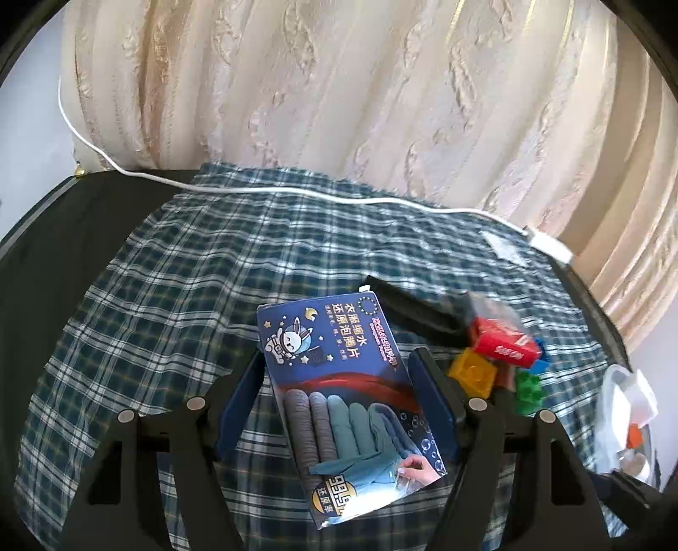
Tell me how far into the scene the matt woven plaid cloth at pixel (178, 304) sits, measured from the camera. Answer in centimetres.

17.8 centimetres

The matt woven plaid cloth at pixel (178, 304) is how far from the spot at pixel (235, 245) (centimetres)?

8.5 centimetres

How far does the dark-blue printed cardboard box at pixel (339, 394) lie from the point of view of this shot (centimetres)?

9.8 centimetres

